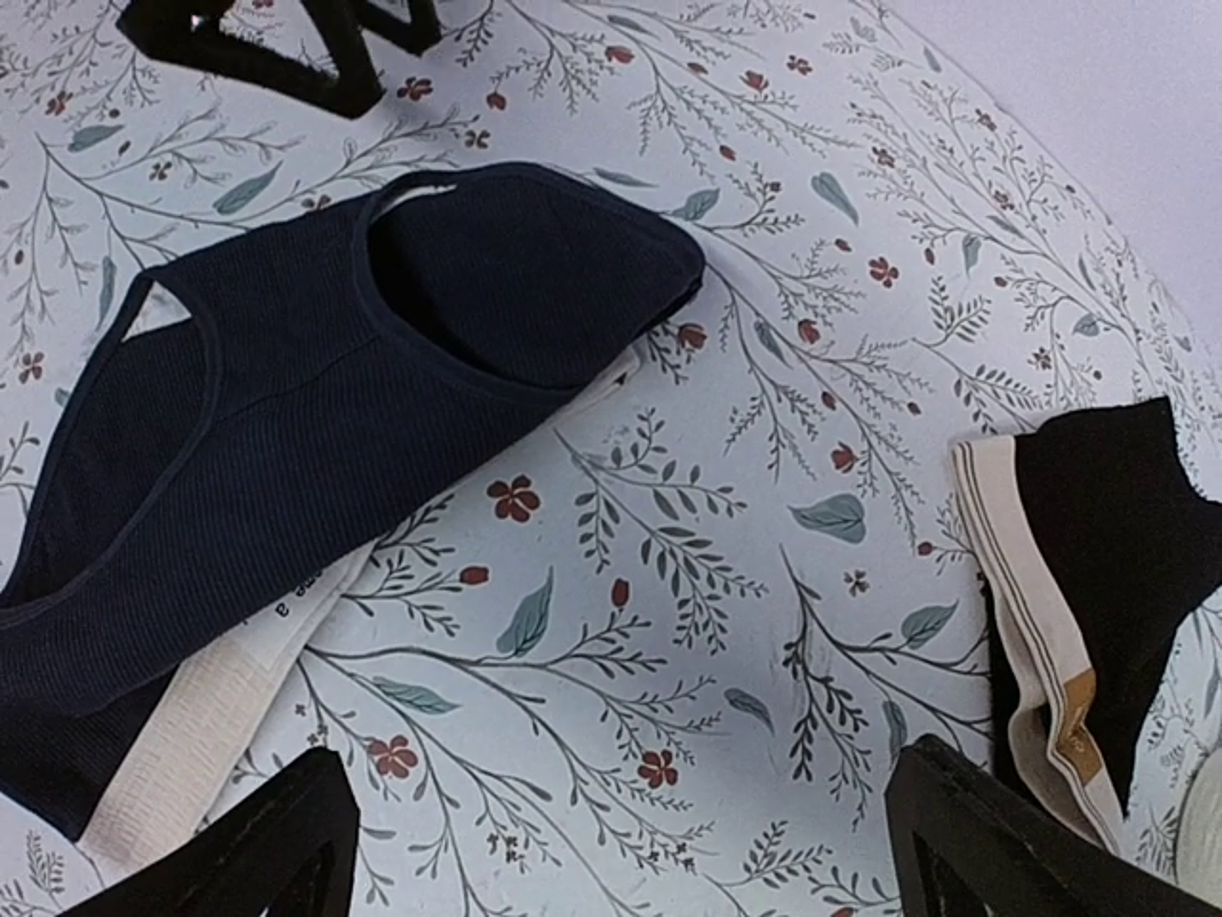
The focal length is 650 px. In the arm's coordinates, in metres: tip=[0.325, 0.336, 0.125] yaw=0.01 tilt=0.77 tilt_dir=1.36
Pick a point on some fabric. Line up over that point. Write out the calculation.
Fabric: pixel (1096, 539)
Going straight down, the gripper lands at: (551, 718)
Error right in the picture ≈ 0.259 m
Error up in the picture ≈ 0.053 m
Picture right, in the arm's axes = (cos(yaw), sin(yaw)) = (cos(0.01), sin(0.01)) = (1.000, 0.010)
Picture up, in the arm's axes = (-sin(yaw), cos(yaw)) = (-0.010, 1.000)
Move = error right · picture right + error up · picture up = 0.259 · (1.000, 0.010) + 0.053 · (-0.010, 1.000) = (0.258, 0.056) m
Goal = tip + move = (0.325, 0.336) + (0.258, 0.056) = (0.583, 0.392) m
Length of the move = √(0.258² + 0.056²) = 0.264 m
Lined up to begin with (within 0.02 m)? 0.264 ≥ 0.02, so no
